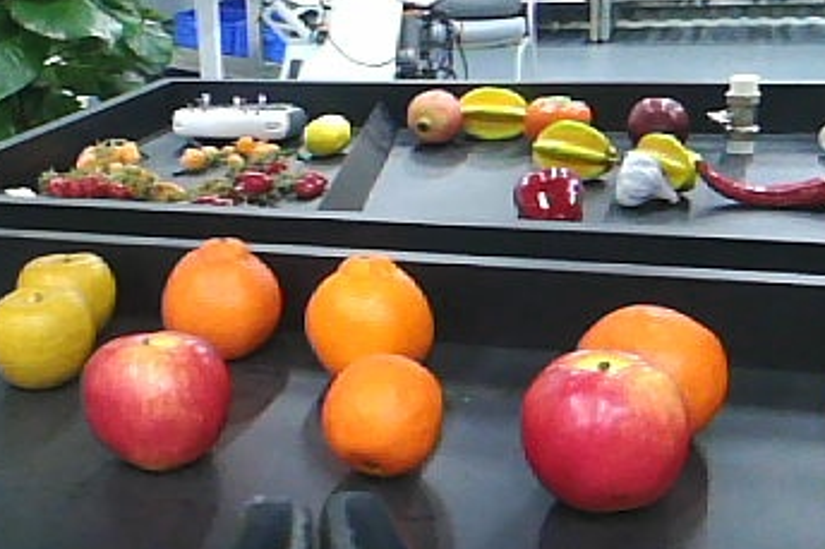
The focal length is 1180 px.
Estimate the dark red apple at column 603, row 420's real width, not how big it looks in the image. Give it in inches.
roughly 3.7 inches

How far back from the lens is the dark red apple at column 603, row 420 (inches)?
roughly 26.0 inches

